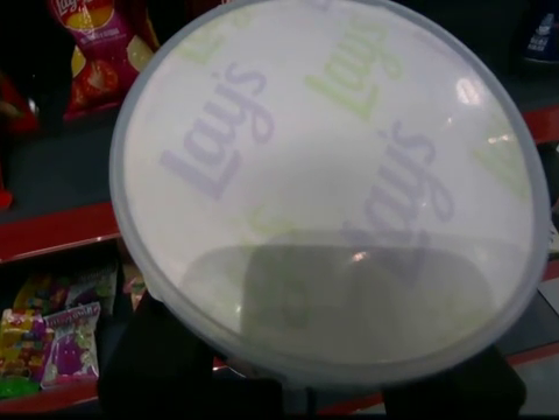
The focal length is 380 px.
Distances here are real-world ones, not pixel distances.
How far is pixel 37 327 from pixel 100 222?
1.637 feet

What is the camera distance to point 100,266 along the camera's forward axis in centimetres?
81.5

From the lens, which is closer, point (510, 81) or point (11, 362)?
point (510, 81)

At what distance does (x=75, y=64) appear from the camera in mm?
475

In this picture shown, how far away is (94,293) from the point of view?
76.0 centimetres

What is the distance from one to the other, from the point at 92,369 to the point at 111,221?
0.419m

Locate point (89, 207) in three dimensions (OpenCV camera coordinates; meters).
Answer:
(-0.192, -0.003, 0.371)

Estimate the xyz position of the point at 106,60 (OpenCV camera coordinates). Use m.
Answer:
(-0.213, -0.185, 0.456)

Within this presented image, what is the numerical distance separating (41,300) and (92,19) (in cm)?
59.6

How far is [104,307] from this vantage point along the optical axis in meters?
0.737

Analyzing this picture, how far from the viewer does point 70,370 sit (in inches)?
25.76

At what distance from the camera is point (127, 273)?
2.582 ft

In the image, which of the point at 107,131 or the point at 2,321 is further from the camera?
the point at 2,321

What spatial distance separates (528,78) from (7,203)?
1.985 ft

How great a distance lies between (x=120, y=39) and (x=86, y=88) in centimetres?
7.9

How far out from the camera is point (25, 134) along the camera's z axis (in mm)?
478

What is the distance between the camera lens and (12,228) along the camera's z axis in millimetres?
367

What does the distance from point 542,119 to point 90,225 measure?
1.659 feet

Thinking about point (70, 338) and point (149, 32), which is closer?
point (149, 32)

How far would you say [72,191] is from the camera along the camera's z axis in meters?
0.388

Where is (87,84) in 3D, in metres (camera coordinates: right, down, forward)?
(-0.244, -0.160, 0.471)
